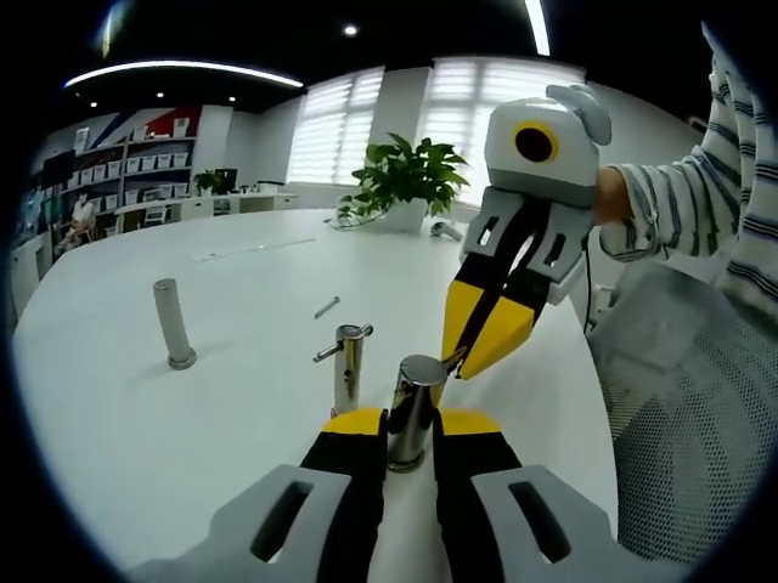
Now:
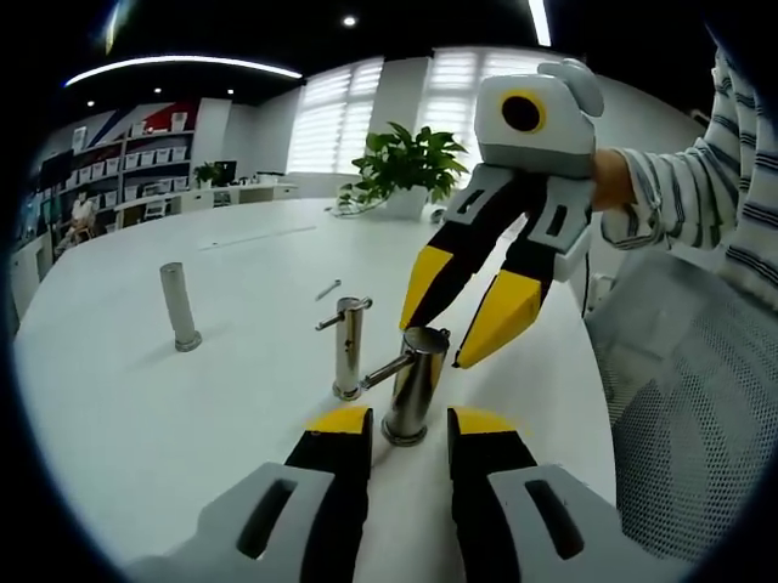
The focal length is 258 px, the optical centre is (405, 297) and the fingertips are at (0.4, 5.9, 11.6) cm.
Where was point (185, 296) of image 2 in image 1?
[178, 314]
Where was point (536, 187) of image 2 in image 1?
[542, 213]
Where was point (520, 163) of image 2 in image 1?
[530, 189]
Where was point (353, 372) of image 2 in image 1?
[352, 400]
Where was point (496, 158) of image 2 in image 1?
[506, 183]
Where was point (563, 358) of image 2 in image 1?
[565, 372]
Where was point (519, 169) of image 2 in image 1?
[528, 195]
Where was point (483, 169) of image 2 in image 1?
[492, 192]
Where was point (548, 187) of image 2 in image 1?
[551, 214]
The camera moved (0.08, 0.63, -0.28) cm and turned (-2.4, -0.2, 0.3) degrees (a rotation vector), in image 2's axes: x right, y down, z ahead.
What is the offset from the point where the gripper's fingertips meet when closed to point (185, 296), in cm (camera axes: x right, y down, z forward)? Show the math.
In image 1: (178, 314)
Lens distortion: too large to triangulate
Depth by eye ~ 13.7 cm
Right of the camera ~ -16.1 cm
Down from the camera ~ 0.0 cm
Offset = (right, down, depth) - fingertips = (-16.1, 0.0, 13.7) - (0.4, 5.9, 11.6) = (-16.5, -5.9, 2.1) cm
Between the fingers? no
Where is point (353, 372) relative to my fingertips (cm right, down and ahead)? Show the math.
In image 1: (352, 400)
Lens distortion: too large to triangulate
Depth by eye ~ 14.0 cm
Right of the camera ~ -2.9 cm
Down from the camera ~ 4.3 cm
Offset = (right, down, depth) - fingertips = (-2.9, 4.3, 14.0) - (0.4, 5.9, 11.6) = (-3.3, -1.6, 2.4) cm
Between the fingers? no
